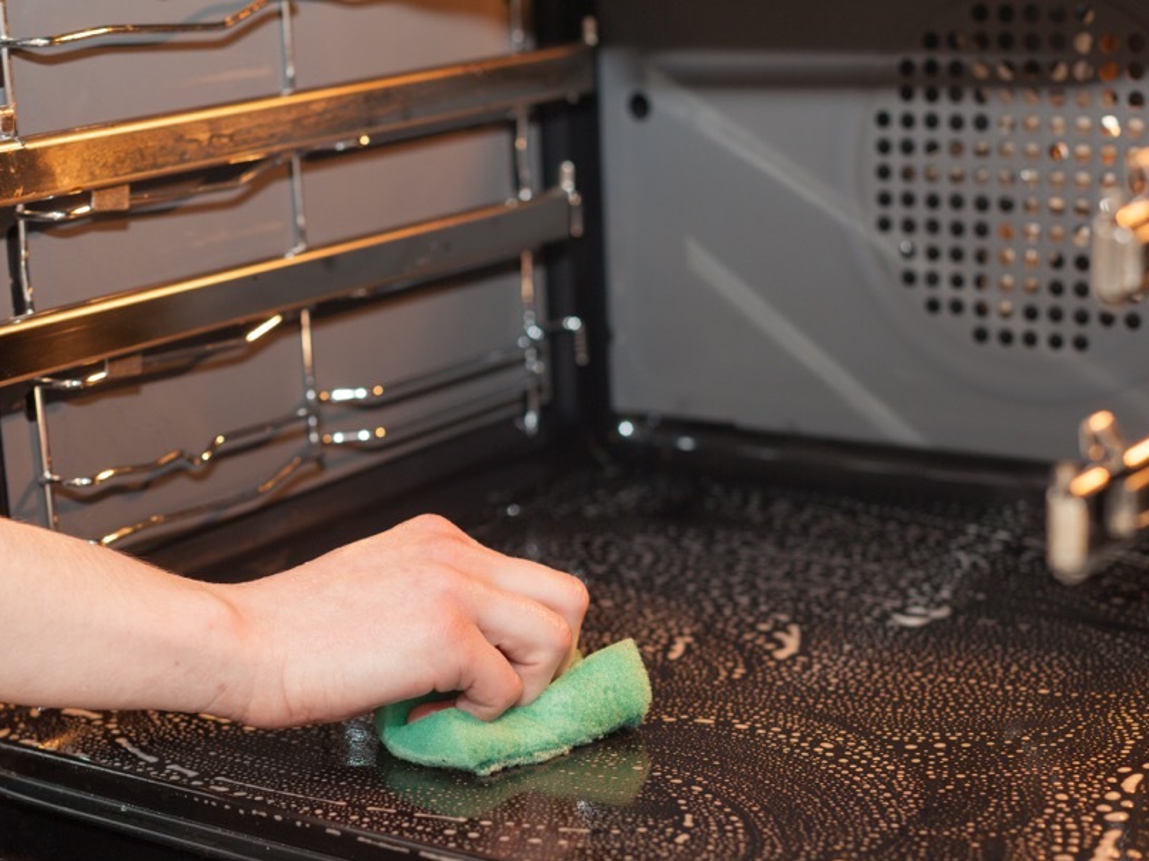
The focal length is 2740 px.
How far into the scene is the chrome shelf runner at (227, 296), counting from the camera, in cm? 106.8 cm, roughly.
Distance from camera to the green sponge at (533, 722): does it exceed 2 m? no
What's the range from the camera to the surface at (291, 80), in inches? About 43.3 in from the camera.
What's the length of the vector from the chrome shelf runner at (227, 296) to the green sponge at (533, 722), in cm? 25.2 cm
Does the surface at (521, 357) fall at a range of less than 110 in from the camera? yes
